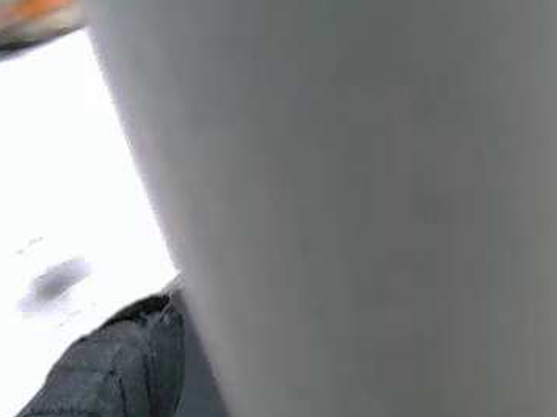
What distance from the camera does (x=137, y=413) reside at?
7.4 centimetres

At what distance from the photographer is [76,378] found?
0.239 ft

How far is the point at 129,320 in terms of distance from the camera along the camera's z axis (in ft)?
0.292

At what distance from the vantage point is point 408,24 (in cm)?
3.6

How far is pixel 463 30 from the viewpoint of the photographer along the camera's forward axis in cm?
3.6

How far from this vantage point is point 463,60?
0.036 meters

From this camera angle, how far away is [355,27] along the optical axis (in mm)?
37
